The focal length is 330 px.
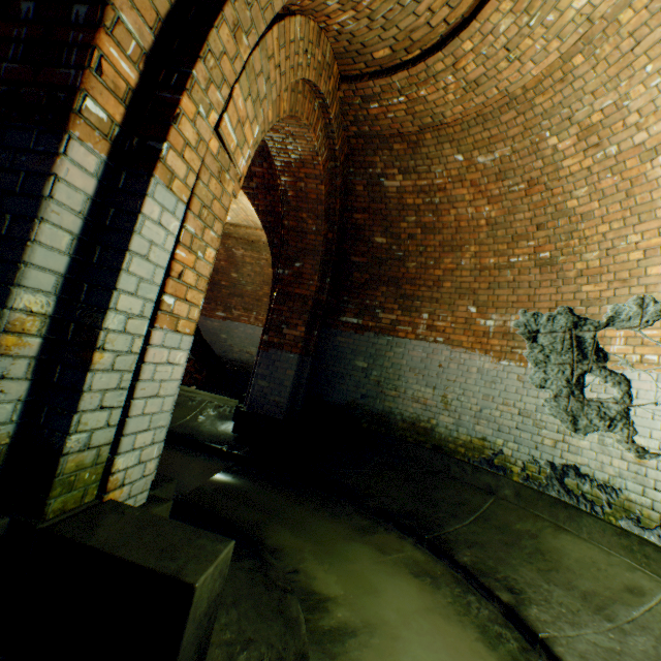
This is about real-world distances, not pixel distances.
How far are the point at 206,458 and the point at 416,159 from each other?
5.09 metres

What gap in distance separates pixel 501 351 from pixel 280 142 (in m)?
4.16

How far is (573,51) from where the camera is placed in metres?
2.96

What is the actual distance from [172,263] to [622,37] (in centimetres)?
397

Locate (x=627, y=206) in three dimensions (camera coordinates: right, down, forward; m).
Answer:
(3.15, -1.32, 3.50)

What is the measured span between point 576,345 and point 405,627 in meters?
3.60

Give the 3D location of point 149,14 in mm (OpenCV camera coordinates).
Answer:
(-825, -1437, 1505)

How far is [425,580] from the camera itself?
9.35 ft

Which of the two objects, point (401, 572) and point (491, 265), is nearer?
point (401, 572)

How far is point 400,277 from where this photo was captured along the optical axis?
19.0 ft

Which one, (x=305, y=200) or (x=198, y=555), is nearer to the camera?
(x=198, y=555)

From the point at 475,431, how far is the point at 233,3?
5126 millimetres

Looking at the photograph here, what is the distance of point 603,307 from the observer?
3855 mm

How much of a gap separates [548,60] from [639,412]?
350 cm

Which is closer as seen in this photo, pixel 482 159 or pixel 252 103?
pixel 252 103

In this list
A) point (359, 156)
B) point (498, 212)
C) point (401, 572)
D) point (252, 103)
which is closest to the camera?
point (252, 103)

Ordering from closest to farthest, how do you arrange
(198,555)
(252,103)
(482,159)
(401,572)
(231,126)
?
(198,555) < (231,126) < (252,103) < (401,572) < (482,159)

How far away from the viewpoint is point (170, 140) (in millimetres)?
1562

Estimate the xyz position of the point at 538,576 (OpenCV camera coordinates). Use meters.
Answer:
(1.89, 2.24, 3.01)

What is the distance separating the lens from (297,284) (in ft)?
18.4

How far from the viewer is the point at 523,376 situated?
14.8 ft

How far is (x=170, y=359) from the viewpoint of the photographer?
190 centimetres

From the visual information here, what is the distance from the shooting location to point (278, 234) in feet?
20.4
